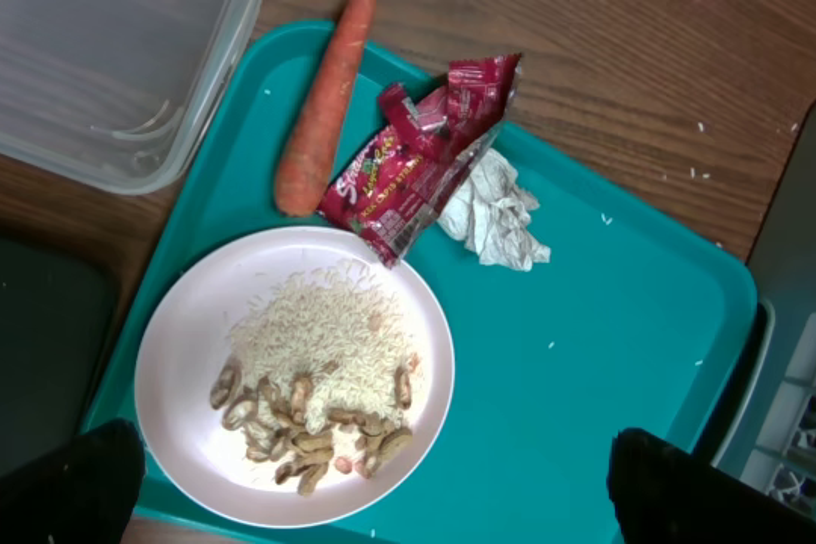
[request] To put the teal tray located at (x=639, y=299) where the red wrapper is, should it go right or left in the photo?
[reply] left
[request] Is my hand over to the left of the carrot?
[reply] nope
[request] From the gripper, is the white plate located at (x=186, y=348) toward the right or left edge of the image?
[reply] left
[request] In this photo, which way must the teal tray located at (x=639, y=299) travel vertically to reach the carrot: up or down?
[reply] up
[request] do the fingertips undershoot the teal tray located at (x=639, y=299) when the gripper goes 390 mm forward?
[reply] nope
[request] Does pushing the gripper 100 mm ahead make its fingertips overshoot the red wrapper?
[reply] nope
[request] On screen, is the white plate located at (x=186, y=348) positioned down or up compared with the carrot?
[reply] down
